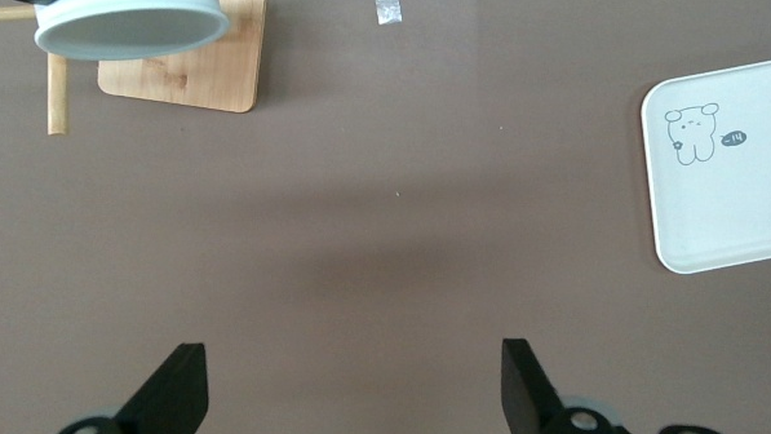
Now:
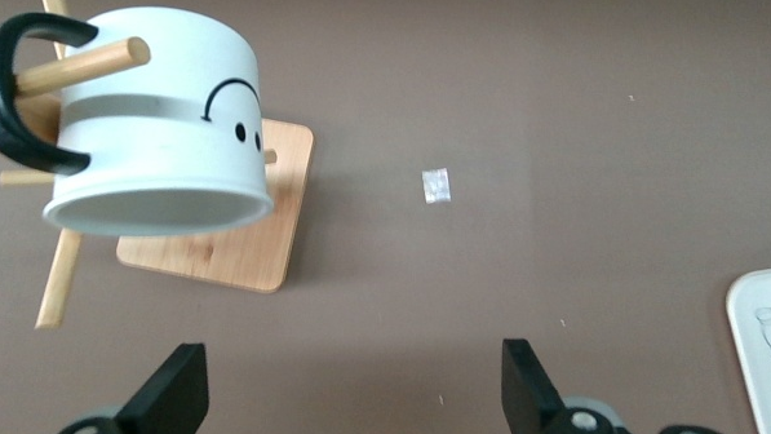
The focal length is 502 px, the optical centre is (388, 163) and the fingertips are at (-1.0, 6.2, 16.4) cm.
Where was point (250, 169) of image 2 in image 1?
out of view
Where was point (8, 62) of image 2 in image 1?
out of view
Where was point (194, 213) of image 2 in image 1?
[159, 33]
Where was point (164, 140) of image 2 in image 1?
out of view
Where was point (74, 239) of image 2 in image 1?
[61, 63]
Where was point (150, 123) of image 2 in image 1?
out of view
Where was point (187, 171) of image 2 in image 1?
out of view
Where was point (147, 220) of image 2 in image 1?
[121, 41]
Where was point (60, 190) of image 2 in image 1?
[42, 18]
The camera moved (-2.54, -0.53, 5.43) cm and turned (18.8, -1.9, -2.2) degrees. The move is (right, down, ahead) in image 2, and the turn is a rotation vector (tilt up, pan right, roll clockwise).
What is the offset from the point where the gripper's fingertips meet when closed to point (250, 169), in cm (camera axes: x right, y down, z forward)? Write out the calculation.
In image 1: out of view, so can't triangulate
Depth by eye ≈ 22.6 cm
Right of the camera = (x - centre x) × depth / focal length = (250 - 388) × 22.6 / 502 = -6.2 cm
Down from the camera = (y - centre y) × depth / focal length = (169 - 163) × 22.6 / 502 = 0.3 cm
Offset = (right, down, depth) - fingertips = (-6.2, 0.3, 22.6) - (-1.0, 6.2, 16.4) = (-5.2, -5.9, 6.2) cm
Would closing now pinch that exact spot? no
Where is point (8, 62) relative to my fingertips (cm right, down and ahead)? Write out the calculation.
In image 1: out of view, so can't triangulate
Depth by eye ≈ 17.5 cm
Right of the camera ≈ -13.4 cm
Down from the camera ≈ -3.6 cm
Offset = (right, down, depth) - fingertips = (-13.4, -3.6, 17.5) - (-1.0, 6.2, 16.4) = (-12.4, -9.8, 1.1) cm
Would closing now pinch that exact spot? no
